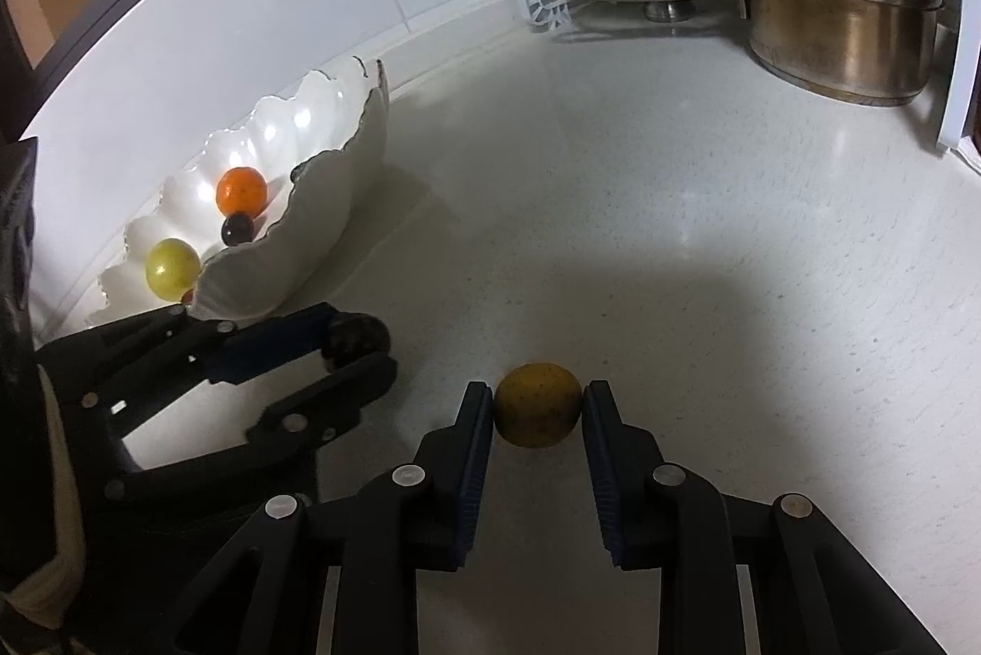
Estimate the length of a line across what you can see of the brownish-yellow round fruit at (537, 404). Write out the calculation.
Actual size ≈ 2.5 cm
Edges: (537, 363), (537, 447)
Apparent size = 447 - 363 = 84 px
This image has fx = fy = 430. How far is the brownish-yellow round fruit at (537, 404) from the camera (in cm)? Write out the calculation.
Distance = focal length · actual size / apparent size = 430 · 2.5 / 84 = 12.8 cm
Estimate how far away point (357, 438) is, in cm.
15.6
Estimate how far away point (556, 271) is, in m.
0.19
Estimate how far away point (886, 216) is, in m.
0.15
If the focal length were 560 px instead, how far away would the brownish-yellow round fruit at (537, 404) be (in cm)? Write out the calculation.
Distance = focal length · actual size / apparent size = 560 · 2.5 / 84 = 16.7 cm
